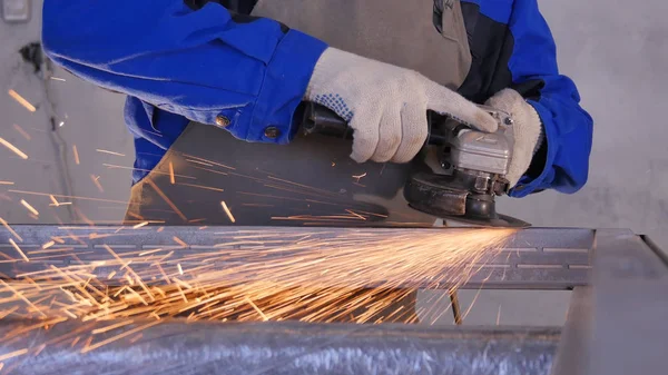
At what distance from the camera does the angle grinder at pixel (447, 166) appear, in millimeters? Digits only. 1094
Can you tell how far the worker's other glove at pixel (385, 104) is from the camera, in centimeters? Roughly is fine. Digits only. 104
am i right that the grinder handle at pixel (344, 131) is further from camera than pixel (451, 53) no
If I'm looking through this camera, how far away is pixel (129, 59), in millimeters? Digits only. 1023
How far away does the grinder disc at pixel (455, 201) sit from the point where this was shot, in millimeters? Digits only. 1052
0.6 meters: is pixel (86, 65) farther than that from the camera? yes
